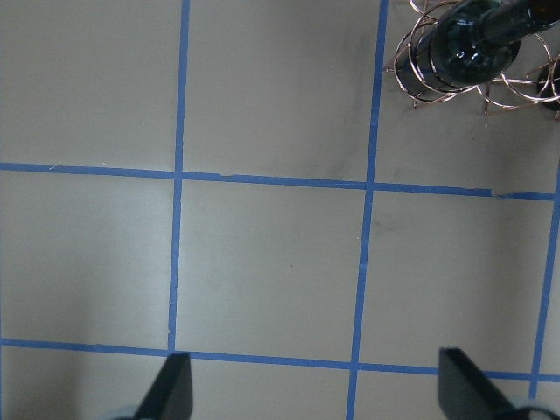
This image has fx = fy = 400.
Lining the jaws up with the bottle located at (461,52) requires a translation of 13.5 centimetres right and 17.2 centimetres up.
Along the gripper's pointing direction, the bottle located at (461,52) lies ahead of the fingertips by 18.6 centimetres.
